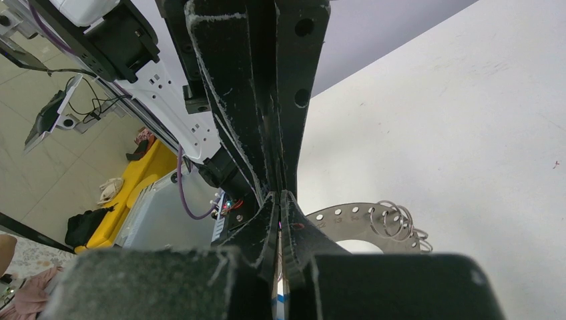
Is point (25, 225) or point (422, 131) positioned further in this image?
point (25, 225)

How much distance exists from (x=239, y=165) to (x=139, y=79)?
0.35m

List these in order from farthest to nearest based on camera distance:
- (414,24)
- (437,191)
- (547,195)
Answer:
(414,24) > (437,191) > (547,195)

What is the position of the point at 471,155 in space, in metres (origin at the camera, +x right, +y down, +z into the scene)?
(0.257, -0.009, 0.391)

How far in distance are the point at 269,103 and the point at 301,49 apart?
29mm

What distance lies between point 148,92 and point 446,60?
56.1cm

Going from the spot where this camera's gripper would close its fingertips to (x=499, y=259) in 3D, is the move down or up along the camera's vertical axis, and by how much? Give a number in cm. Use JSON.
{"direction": "down", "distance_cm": 8.2}

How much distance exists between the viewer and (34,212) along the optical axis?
223.9cm

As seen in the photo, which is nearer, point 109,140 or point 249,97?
point 249,97

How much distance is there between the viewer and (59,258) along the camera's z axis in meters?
2.16

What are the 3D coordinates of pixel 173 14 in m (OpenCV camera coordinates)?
(-0.043, -0.057, 0.111)

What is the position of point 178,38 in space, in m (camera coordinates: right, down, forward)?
(-0.044, -0.052, 0.121)

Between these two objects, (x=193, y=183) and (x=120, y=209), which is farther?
(x=120, y=209)

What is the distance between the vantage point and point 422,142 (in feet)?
1.50

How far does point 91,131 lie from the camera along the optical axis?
2.97m

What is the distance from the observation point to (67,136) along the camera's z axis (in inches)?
106.53

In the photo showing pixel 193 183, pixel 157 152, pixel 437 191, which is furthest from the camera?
pixel 157 152

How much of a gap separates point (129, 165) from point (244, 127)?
3.44 m

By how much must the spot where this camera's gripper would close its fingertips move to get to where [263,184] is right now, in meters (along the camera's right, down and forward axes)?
(-0.009, -0.006, 0.002)

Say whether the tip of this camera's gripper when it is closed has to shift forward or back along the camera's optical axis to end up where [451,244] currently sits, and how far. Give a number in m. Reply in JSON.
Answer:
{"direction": "forward", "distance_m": 0.178}

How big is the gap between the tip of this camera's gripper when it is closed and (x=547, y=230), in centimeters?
30.3

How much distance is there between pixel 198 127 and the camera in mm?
545

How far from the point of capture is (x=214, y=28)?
10.4 centimetres

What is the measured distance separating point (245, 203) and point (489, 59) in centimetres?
52.8

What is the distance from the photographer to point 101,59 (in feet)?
1.27

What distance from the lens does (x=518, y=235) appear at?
0.971 feet

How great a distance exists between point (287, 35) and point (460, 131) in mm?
414
